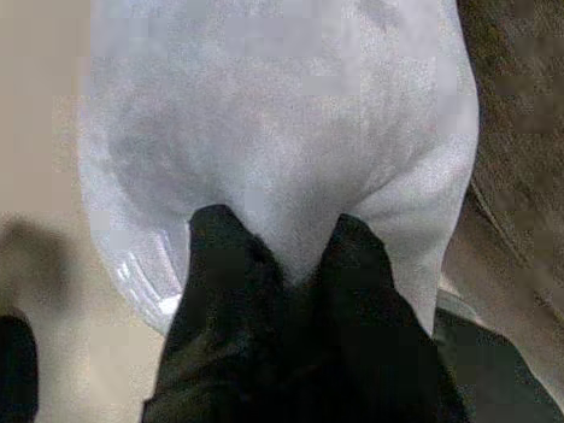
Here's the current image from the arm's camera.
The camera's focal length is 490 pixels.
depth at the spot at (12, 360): 0.508 meters
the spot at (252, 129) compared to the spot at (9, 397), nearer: The spot at (252, 129)
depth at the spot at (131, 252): 0.114 meters
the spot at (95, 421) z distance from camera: 0.512 meters
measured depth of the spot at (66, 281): 0.529 meters
